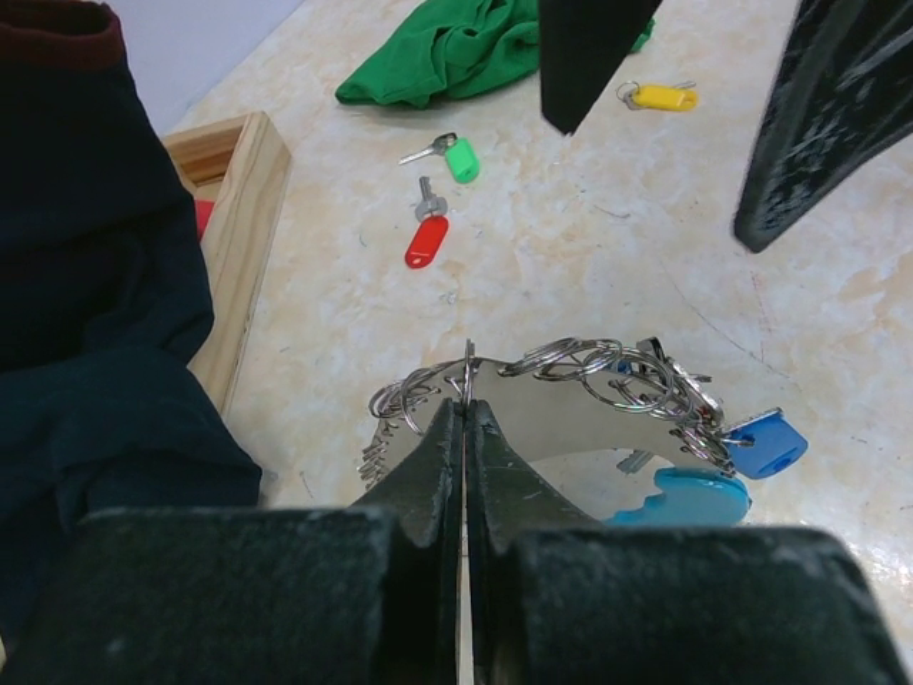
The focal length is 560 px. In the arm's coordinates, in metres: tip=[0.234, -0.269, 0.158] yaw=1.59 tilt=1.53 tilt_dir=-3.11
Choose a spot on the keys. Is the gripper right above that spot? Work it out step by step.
Keys: pixel (425, 240)
Going straight down, the gripper lands at: (559, 566)
Error right in the picture ≈ -0.072 m
Error up in the picture ≈ 0.227 m
Picture right, in the arm's axes = (cos(yaw), sin(yaw)) = (cos(1.59), sin(1.59)) = (-0.019, 1.000)
Picture up, in the arm's axes = (-sin(yaw), cos(yaw)) = (-1.000, -0.019)
Move = error right · picture right + error up · picture up = -0.072 · (-0.019, 1.000) + 0.227 · (-1.000, -0.019) = (-0.226, -0.076) m
Goal = tip + move = (0.234, -0.269) + (-0.226, -0.076) = (0.008, -0.345) m
Distance to move = √((-0.226)² + (-0.076)²) = 0.238 m
Lined up (within 0.02 m)? 0.238 ≥ 0.02, so no
